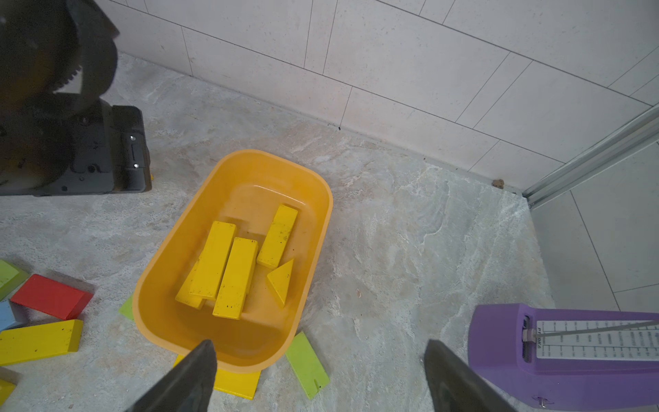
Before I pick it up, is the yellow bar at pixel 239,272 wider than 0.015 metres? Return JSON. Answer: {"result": true}
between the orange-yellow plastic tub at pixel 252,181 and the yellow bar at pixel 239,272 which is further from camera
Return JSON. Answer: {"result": "orange-yellow plastic tub"}
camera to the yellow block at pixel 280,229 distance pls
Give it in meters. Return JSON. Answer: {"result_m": 0.337}
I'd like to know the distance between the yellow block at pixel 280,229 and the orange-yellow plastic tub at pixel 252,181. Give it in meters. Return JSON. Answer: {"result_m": 0.094}
